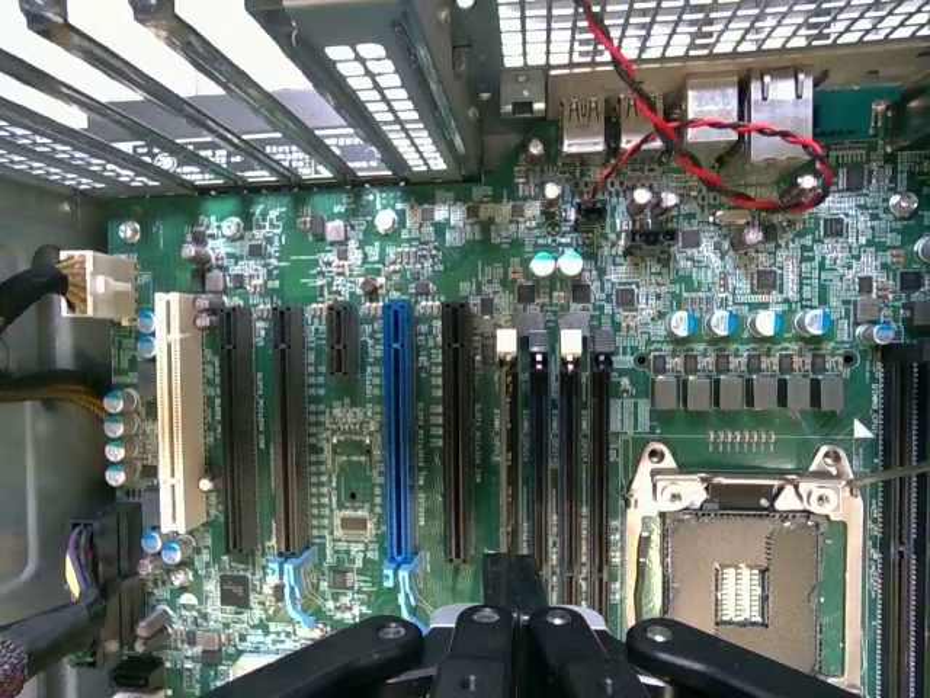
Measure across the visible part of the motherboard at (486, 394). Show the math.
Physical span ≈ 27.8 cm
Opposite edges: (112, 395), (916, 393)
Apparent span = √((916 - 112)² + (395 - 393)²) = 804 px
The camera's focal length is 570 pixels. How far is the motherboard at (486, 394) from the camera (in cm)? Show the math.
Depth = focal length × physical span / apparent span = 570 × 27.8 / 804 = 19.7 cm
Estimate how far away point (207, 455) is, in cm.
21.5
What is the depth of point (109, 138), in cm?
15.9
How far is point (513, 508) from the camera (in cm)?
20.1
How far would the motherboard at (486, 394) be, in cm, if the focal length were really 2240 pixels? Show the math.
Depth = focal length × physical span / apparent span = 2240 × 27.8 / 804 = 77.5 cm
